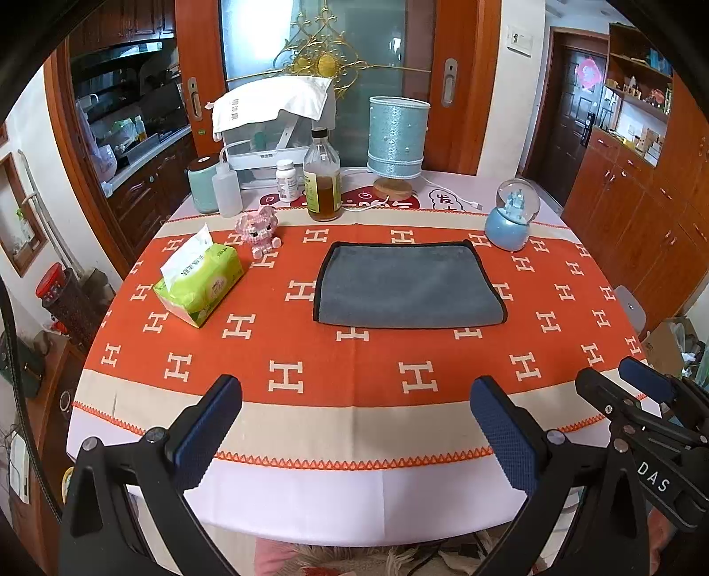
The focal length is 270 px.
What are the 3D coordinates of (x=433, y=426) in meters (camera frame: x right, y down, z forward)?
(0.098, 0.154, 0.298)

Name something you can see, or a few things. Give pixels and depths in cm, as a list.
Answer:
- oil bottle (323,177): 48.5 cm
- grey towel (408,286): 43.2 cm
- blue snow globe (509,217): 47.2 cm
- pink toy (261,230): 46.7 cm
- green tissue pack (199,283): 36.5 cm
- orange patterned tablecloth (354,363): 35.6 cm

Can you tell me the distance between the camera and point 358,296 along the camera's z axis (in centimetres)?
41.0

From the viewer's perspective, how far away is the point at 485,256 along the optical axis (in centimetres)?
50.3

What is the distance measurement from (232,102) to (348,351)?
25.11 inches

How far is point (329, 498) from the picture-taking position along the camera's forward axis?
0.797 ft

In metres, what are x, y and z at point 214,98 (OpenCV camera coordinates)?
(-0.419, -0.613, 0.577)

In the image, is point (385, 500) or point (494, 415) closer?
point (494, 415)

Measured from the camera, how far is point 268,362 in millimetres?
354

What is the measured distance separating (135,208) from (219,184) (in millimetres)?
1138

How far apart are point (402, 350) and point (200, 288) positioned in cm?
31.0

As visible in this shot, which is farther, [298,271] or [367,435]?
[298,271]

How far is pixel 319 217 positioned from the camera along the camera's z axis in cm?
55.6

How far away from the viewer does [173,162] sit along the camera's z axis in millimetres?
1431

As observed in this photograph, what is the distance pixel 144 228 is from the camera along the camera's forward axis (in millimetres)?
1232

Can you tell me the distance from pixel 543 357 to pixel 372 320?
28.7 centimetres

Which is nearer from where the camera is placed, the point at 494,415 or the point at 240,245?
the point at 494,415

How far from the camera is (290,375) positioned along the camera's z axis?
34.2cm
